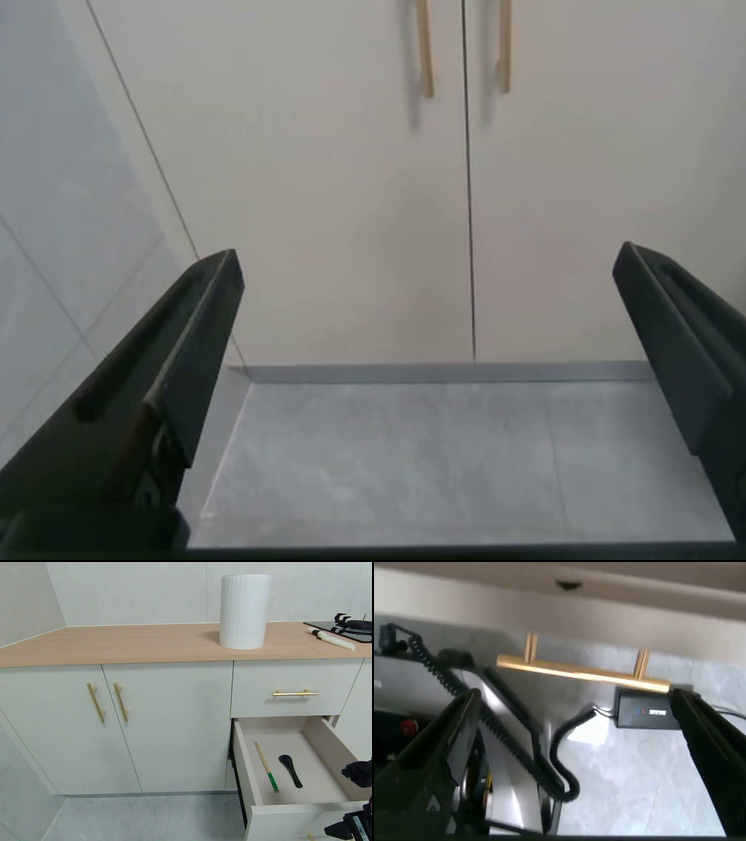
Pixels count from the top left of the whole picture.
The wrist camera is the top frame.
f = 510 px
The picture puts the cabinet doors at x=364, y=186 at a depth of 670 mm.
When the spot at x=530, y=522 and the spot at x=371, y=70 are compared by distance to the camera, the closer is the spot at x=371, y=70.
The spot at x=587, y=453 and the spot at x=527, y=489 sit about 123 mm from each other.
